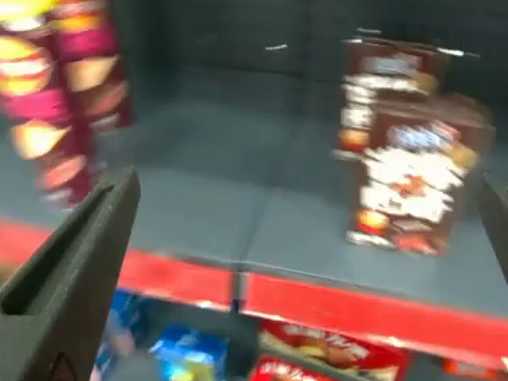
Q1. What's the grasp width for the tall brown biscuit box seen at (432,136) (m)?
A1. 0.088

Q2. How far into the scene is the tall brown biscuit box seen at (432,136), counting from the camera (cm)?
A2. 33.7

